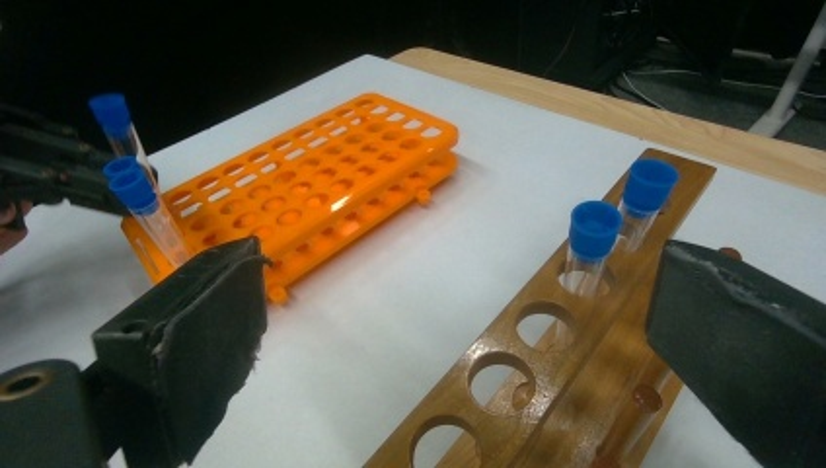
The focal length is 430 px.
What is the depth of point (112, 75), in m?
0.885
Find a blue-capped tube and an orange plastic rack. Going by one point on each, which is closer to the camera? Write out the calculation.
Blue-capped tube: pixel (595, 215), depth: about 14.6 cm
Orange plastic rack: pixel (314, 186), depth: about 30.9 cm
Compare the depths: 14.6 < 30.9
Closer to the camera: blue-capped tube
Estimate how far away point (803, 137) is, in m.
1.352
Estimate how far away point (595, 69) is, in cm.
157.0
